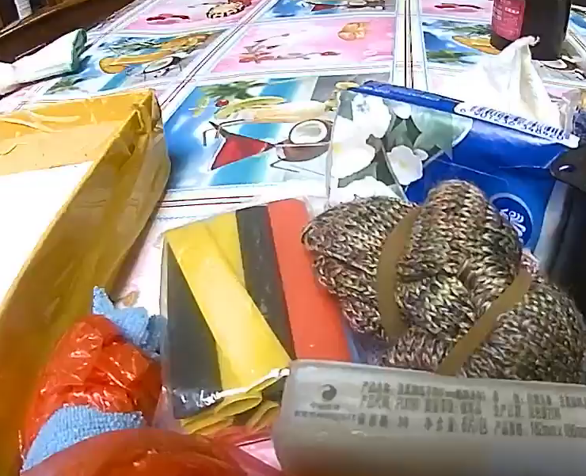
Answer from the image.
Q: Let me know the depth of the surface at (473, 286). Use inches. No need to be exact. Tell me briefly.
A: Estimated at 4 inches.
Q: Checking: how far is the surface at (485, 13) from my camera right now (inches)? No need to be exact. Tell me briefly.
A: I'd say 17 inches.
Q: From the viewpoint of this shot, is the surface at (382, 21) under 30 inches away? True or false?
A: true
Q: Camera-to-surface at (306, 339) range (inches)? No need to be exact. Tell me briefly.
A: It's about 5 inches away.
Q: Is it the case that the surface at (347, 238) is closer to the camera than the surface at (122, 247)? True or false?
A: true
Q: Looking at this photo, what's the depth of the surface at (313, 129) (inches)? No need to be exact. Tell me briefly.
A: The depth is 10 inches.
